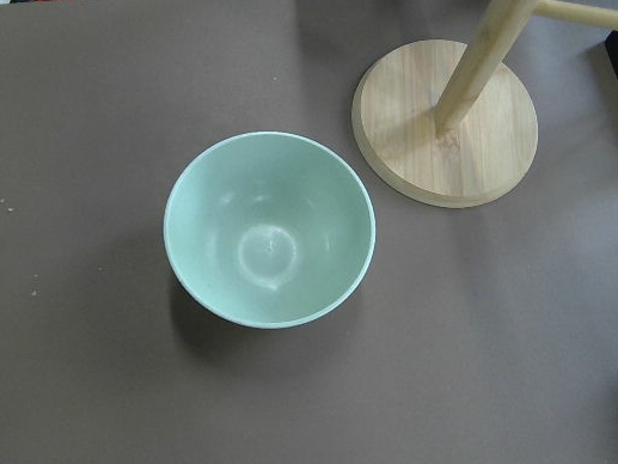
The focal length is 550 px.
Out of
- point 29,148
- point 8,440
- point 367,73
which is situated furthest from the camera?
point 367,73

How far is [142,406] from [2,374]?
95mm

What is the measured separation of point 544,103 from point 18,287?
434 millimetres

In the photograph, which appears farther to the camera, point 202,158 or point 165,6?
point 165,6

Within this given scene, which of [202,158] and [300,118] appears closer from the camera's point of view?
[202,158]

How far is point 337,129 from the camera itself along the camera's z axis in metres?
0.44

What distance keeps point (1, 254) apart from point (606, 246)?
1.462ft

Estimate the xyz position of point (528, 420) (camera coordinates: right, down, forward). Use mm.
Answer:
(149, 127, 376)

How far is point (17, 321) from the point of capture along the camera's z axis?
368mm

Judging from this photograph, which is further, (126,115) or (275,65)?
(275,65)

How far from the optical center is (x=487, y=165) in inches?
16.99

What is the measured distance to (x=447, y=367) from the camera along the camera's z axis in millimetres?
384

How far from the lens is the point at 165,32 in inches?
18.22

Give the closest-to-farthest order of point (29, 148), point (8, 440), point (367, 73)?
point (8, 440)
point (29, 148)
point (367, 73)

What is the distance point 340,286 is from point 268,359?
75mm

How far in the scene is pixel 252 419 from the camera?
36.0 cm

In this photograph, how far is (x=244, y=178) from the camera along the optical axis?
1.260ft

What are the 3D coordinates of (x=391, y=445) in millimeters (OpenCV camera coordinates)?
(54, 140, 362)

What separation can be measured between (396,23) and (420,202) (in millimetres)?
170

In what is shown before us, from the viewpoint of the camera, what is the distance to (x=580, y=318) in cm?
40.6

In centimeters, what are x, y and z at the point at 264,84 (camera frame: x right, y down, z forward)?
(-3.6, -12.1, 45.3)

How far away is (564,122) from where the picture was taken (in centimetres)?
46.5

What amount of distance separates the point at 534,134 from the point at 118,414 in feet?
1.22
